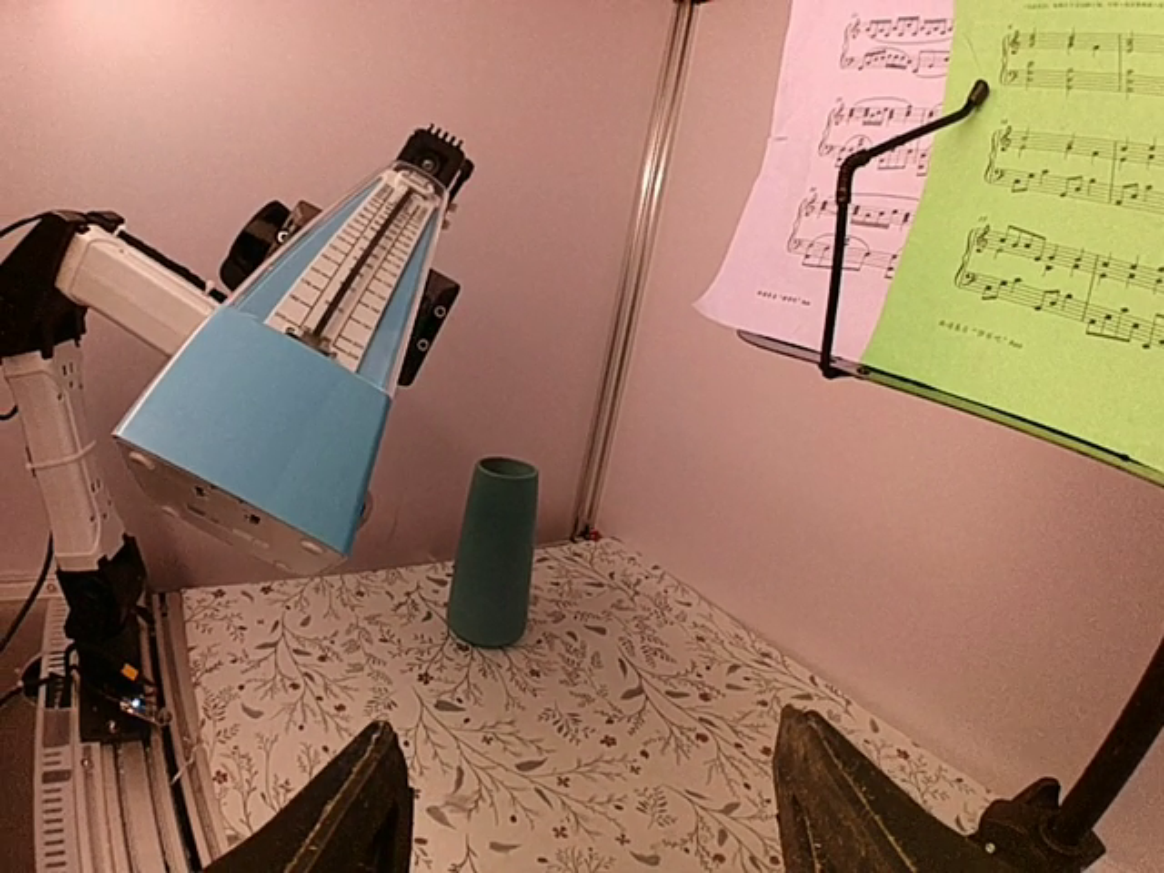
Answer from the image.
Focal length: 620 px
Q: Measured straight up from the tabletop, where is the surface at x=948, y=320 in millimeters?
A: Its height is 461mm.
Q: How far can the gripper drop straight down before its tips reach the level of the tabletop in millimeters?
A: The drop is 378mm.
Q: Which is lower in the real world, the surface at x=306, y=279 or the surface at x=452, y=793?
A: The surface at x=452, y=793 is lower.
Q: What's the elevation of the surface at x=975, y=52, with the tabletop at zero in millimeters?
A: Its height is 570mm.
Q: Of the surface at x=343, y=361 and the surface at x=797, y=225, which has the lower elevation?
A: It's the surface at x=343, y=361.
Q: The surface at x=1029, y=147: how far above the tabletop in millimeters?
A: It's 530mm up.
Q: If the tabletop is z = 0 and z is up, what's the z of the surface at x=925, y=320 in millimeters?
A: It's 459mm up.
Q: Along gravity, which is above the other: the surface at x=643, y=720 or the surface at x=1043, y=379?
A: The surface at x=1043, y=379 is higher.
